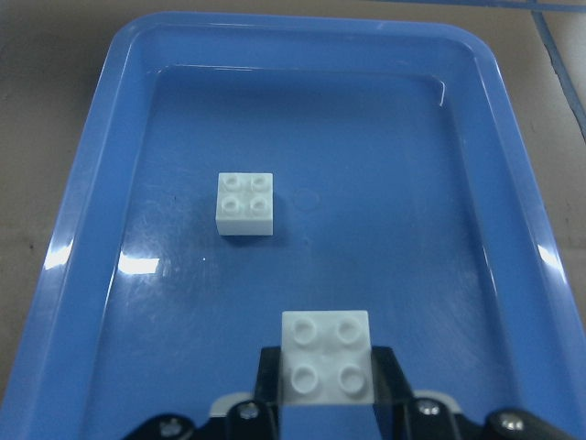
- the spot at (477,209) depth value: 269 mm.
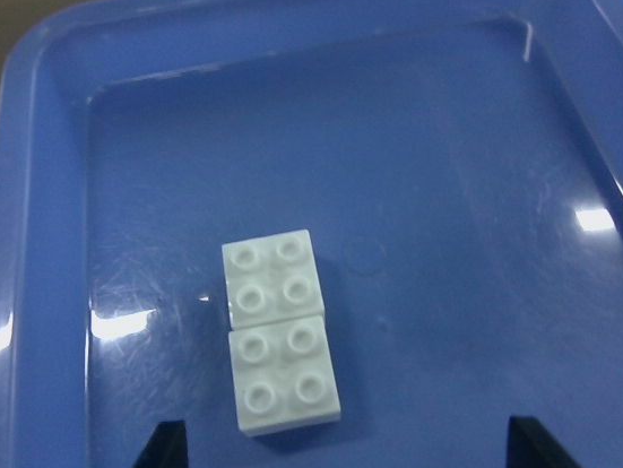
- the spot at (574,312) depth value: 193 mm.
